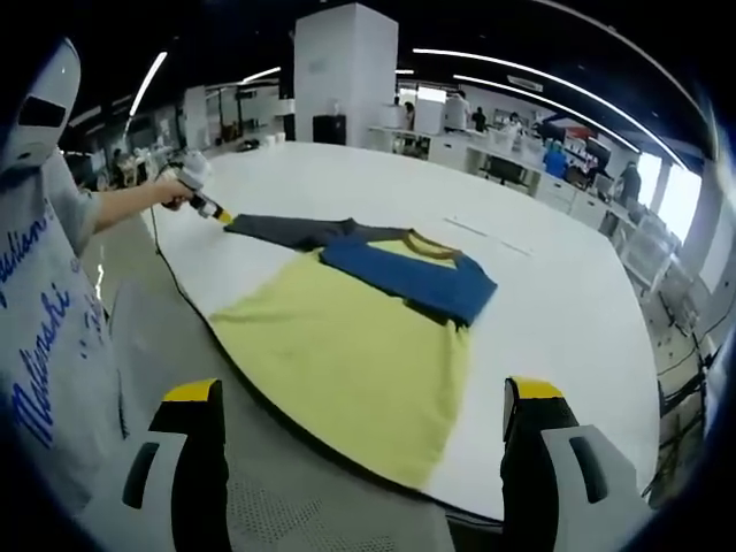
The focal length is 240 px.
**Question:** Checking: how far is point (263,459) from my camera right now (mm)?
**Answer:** 192 mm.

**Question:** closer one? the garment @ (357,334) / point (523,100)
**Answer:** The garment @ (357,334).

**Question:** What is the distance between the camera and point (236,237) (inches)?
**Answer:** 20.5 in.

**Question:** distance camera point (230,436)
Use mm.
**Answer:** 205 mm.

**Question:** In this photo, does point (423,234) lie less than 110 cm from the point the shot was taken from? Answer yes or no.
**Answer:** Yes.

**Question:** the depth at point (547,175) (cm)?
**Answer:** 163.1 cm.

